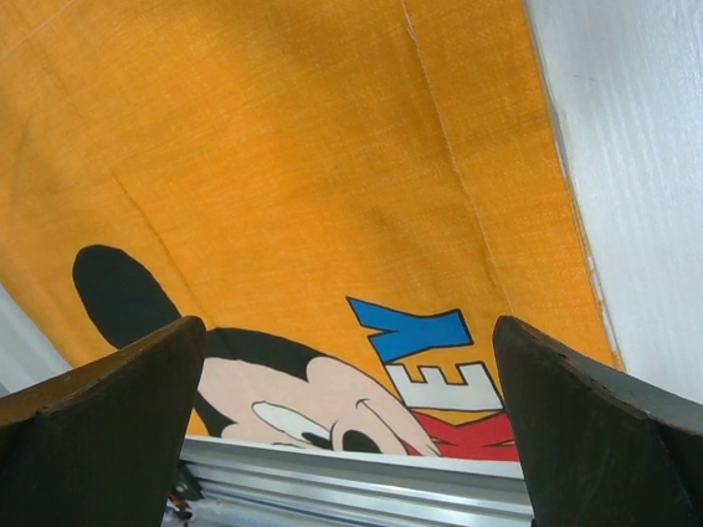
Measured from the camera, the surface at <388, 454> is 39.2 cm away.
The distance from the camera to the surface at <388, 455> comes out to 39.4 cm.
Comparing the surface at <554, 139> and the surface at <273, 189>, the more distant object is the surface at <273, 189>.
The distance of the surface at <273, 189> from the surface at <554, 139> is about 15.7 cm.
